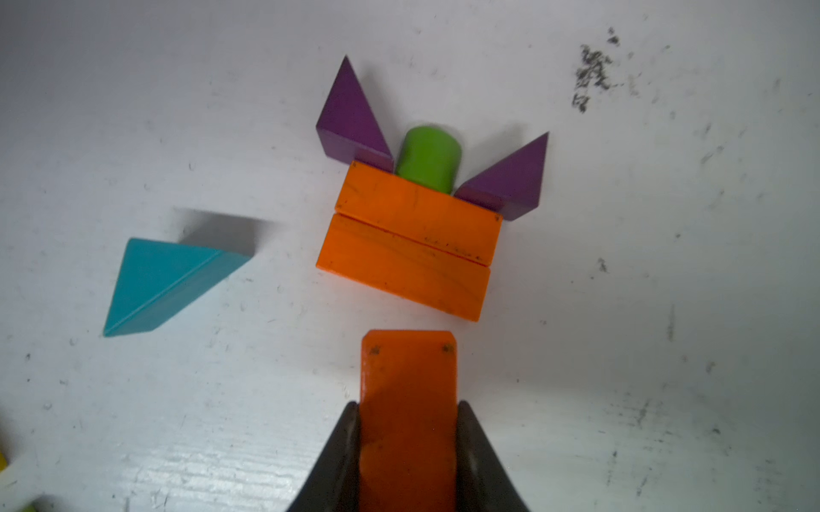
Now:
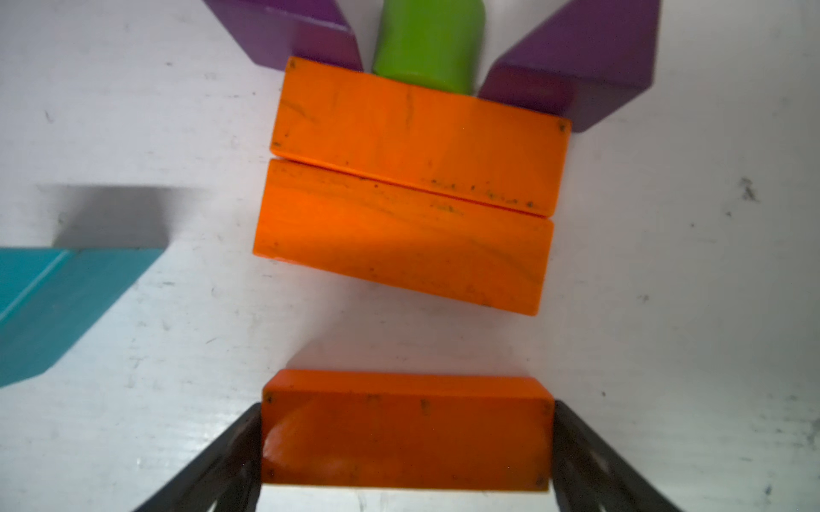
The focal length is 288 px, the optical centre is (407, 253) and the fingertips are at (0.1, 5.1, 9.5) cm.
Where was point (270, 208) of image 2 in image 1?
[330, 240]
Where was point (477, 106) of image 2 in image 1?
[452, 201]
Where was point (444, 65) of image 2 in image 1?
[436, 177]
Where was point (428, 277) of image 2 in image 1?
[418, 292]
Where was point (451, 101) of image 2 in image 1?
[439, 196]
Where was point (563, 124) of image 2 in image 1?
[498, 217]
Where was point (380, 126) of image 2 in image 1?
[399, 204]
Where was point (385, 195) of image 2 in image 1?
[398, 242]
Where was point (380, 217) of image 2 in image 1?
[394, 254]
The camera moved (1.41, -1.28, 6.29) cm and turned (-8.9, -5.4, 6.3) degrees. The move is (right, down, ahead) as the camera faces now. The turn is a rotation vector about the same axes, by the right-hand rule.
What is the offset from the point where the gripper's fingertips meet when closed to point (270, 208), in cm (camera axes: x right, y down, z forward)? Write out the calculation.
In image 1: (330, 240)
Lens distortion: small
Corrected for the turn = (330, 240) rotated by (8.9, 5.4, -6.3) degrees = (354, 202)
Disparity in x = 354 - 270 = 84 px
Pixels from centre = 354 - 407 = -53 px
Depth = (focal length * move right - pixels from centre * move ahead) / disparity = (288 * 1.41 - (-53) * 6.29) / 84 = (406.08 - (-333.37)) / 84 = 739.45 / 84 = 8.8 cm
Right of the camera = (x - centre x) * depth / focal length = (270 - 407) * 8.8 / 288 = -4.2 cm
Down from the camera = (y - centre y) * depth / focal length = (208 - 253) * 8.8 / 288 = -1.4 cm
Offset = (right, down, depth) - fingertips = (-4.2, -1.4, 8.8) - (0.1, 5.1, 9.5) = (-4.3, -6.5, -0.7) cm
Between the fingers? no
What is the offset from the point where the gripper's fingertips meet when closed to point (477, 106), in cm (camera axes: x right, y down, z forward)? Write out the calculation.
In image 1: (452, 201)
Lens distortion: small, but non-square pixels can throw off triangulation
Depth by eye: about 8.7 cm
Right of the camera: about 2.1 cm
Down from the camera: about -4.2 cm
Offset = (right, down, depth) - fingertips = (2.1, -4.2, 8.7) - (0.1, 5.1, 9.5) = (2.0, -9.3, -0.8) cm
Between the fingers? no
